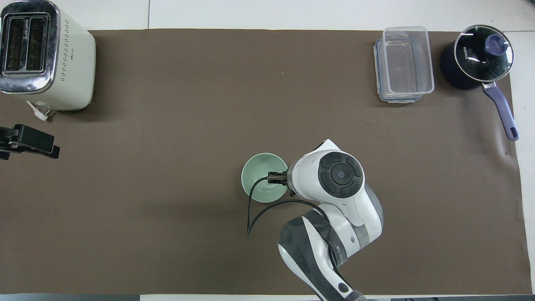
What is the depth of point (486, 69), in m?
0.87
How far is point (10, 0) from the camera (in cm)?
90.8
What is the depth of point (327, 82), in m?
0.88
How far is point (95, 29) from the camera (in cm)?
90.3
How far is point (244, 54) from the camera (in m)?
0.89
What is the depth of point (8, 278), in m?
0.81
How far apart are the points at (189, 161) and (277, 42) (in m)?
0.46
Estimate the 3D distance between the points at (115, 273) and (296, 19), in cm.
93.3
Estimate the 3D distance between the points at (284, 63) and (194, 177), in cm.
44.5
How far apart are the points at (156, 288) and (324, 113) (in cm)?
70.4
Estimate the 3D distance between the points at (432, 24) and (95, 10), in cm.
107.7
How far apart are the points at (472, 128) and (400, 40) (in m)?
0.34
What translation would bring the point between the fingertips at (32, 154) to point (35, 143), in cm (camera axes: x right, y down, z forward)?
6.6, -1.7, -7.5
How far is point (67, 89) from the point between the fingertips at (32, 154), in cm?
32.9
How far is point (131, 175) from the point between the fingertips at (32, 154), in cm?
35.1
